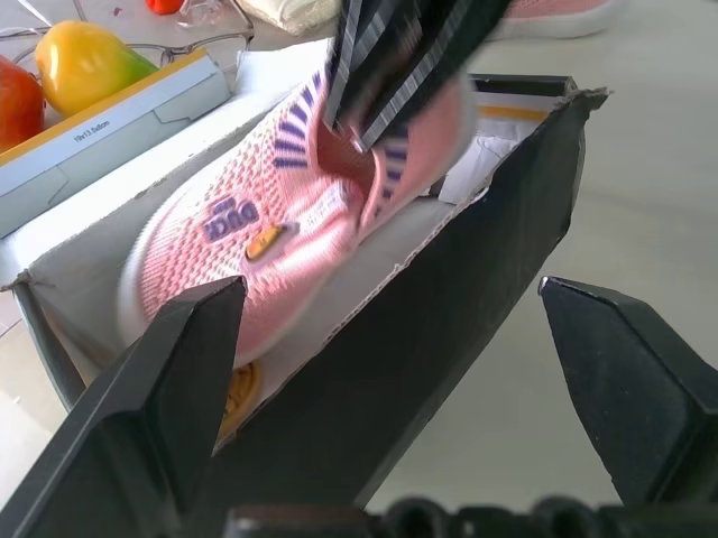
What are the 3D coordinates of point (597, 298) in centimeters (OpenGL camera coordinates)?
(4.4, -0.5, -8.0)

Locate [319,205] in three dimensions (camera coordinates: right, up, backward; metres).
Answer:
(-0.015, 0.024, -0.163)

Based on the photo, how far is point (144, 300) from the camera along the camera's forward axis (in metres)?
0.184

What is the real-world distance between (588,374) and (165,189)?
0.208 m

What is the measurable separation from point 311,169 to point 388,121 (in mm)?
56

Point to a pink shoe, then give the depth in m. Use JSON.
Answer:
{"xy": [282, 214], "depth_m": 0.172}

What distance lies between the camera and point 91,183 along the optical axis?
25.4 centimetres

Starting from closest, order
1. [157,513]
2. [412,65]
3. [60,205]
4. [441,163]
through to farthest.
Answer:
[157,513], [412,65], [441,163], [60,205]

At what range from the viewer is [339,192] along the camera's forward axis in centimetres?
15.9

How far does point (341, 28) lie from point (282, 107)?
0.248 ft

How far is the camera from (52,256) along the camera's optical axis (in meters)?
0.188

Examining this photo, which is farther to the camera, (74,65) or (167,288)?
(74,65)

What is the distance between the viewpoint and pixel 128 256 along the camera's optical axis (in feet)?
0.653

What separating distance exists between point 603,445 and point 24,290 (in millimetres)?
196

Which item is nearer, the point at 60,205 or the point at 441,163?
the point at 441,163

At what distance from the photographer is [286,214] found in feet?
0.563

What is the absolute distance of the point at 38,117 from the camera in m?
0.274

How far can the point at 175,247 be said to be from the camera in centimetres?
18.6
